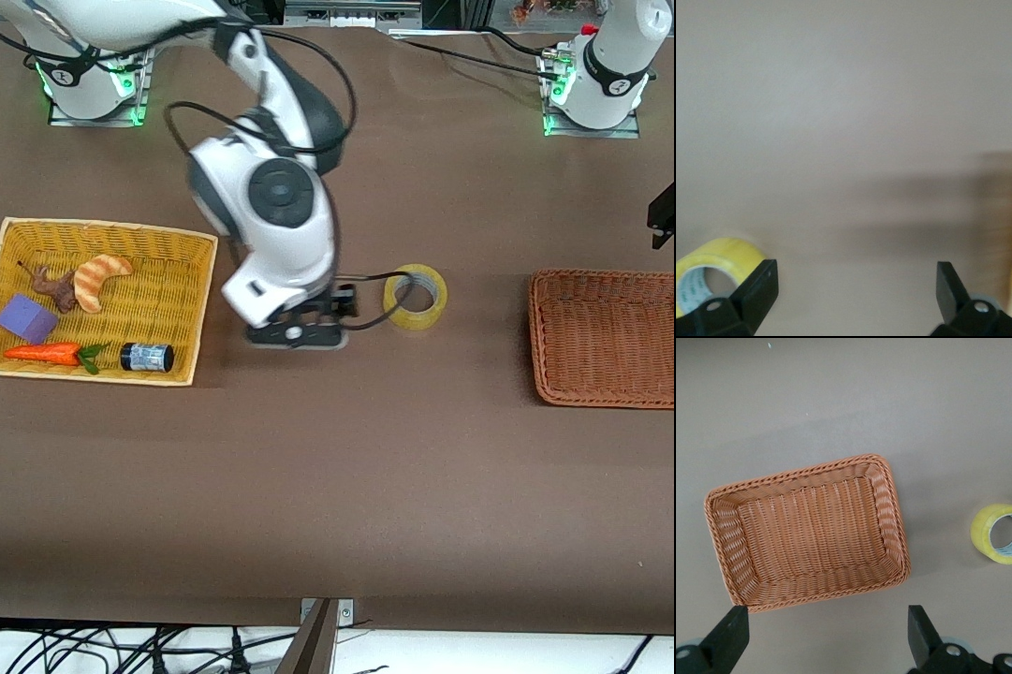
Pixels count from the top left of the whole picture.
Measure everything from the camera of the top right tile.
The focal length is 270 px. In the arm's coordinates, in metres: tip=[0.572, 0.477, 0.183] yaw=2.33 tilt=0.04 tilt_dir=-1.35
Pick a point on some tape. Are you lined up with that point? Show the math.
Tape: pixel (701, 280)
Spot straight below the gripper: (873, 200)
Offset right in the image: about -0.233 m
Offset up in the image: about -0.105 m
Image right, in the arm's axes = (cos(yaw), sin(yaw)) = (cos(2.33), sin(2.33)) = (-0.688, 0.725)
Image up, in the arm's axes = (-sin(yaw), cos(yaw)) = (-0.725, -0.688)
Move = offset right * image right + offset up * image up = -0.233 * (-0.688, 0.725) + (-0.105) * (-0.725, -0.688) = (0.236, -0.097) m
Target = tip + move = (0.572, 0.477) + (0.236, -0.097) = (0.808, 0.380) m
Length of the move = sqrt(0.236^2 + (-0.097)^2) = 0.255 m
Lined up (within 0.02 m)? 0.255 >= 0.02, so no
